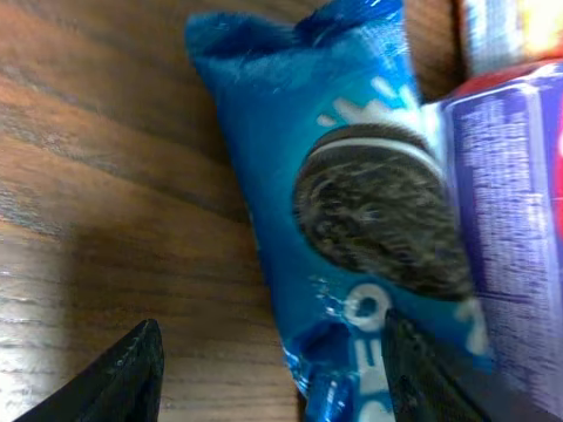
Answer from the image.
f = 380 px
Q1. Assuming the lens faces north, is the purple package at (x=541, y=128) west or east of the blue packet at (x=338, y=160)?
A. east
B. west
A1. A. east

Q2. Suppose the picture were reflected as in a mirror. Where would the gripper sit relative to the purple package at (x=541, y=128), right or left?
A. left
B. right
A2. B. right

